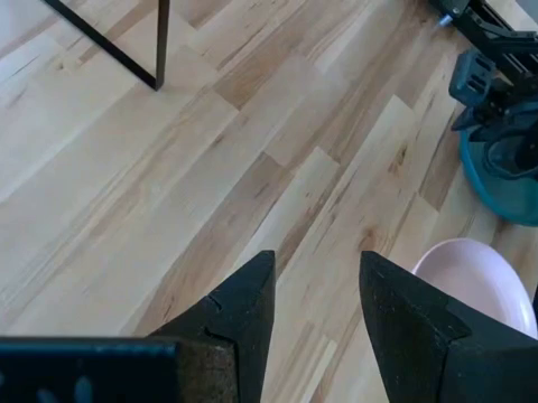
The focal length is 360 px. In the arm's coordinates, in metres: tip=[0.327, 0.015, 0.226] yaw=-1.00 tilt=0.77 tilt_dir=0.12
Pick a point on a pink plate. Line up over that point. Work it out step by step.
Pink plate: at (462, 266)
Going straight down, the gripper lands at: (198, 307)
Error right in the image ~ 0.316 m
Error up in the image ~ 0.053 m
Image right, in the arm's axes = (cos(yaw), sin(yaw)) = (cos(-1.00), sin(-1.00)) = (0.540, -0.841)
Image up, in the arm's axes = (-sin(yaw), cos(yaw)) = (0.841, 0.540)
Move = error right * image right + error up * image up = 0.316 * (0.540, -0.841) + 0.053 * (0.841, 0.540) = (0.215, -0.237) m
New position = tip + move = (0.327, 0.015) + (0.215, -0.237) = (0.542, -0.222) m
Distance to move = sqrt(0.215**2 + (-0.237)**2) = 0.320 m
Lined up to begin with (within 0.02 m)? 0.320 >= 0.02, so no
